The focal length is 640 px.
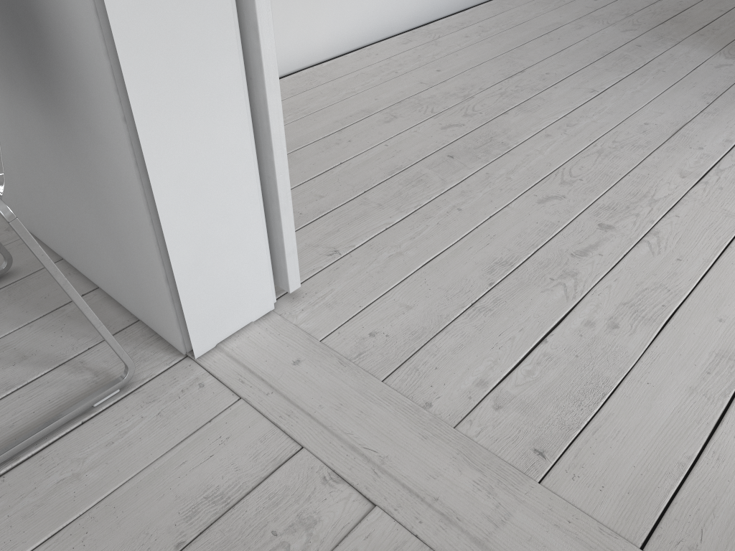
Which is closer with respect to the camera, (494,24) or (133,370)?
(133,370)

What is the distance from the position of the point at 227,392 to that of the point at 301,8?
6.16 feet

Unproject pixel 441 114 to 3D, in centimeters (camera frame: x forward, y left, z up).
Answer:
(225, -26, 56)

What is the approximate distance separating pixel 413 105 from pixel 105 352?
1449 mm

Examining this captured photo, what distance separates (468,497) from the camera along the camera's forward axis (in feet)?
3.36

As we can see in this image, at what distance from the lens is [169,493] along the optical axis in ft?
3.43

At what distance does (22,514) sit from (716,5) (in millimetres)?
3706

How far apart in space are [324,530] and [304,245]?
0.78m

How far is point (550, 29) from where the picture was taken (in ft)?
9.88

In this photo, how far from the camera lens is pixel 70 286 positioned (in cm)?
107

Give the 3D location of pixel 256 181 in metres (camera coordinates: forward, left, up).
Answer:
(1.22, 0.21, 0.18)

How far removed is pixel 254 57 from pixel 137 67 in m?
0.23

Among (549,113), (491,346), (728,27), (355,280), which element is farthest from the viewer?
(728,27)

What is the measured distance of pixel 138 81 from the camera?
37.8 inches

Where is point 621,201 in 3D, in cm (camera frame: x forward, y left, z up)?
(175, -70, 20)

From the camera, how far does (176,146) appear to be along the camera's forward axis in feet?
3.46

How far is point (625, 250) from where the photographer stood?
61.9 inches

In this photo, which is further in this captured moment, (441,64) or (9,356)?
(441,64)

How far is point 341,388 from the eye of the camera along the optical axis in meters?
1.22

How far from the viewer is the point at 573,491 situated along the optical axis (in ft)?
3.40

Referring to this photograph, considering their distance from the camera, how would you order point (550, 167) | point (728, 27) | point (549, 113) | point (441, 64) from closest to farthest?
point (550, 167)
point (549, 113)
point (441, 64)
point (728, 27)

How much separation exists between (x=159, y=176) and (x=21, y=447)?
0.53m

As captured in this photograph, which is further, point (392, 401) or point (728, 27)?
point (728, 27)
